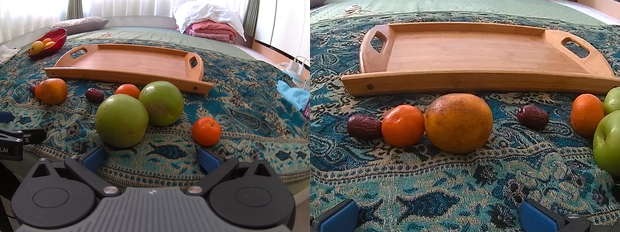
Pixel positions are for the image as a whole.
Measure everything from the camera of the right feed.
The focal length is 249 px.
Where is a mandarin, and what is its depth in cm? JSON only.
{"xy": [403, 125], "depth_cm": 18.8}
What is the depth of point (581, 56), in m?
0.393
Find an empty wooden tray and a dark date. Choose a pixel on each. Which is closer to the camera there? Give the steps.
Empty wooden tray: pixel (475, 79), depth ~ 26.1 cm
Dark date: pixel (364, 127), depth ~ 19.6 cm
Compare the depths: 19.6 < 26.1
Answer: dark date
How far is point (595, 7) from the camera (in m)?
1.241
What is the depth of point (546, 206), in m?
0.150
